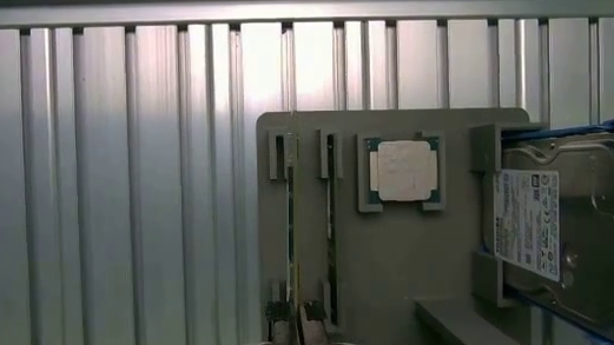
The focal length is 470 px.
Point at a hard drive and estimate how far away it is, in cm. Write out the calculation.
Location: (567, 217)
Opposite edges: (568, 135), (568, 319)
Span in pixels = 319 − 135 = 184 px
Actual span ≈ 10.0 cm
Depth = focal length × actual span ÷ span in pixels = 470 × 10.0 ÷ 184 = 25.5 cm
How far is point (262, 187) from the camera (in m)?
0.347
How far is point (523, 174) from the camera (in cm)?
28.6
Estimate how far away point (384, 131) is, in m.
0.346
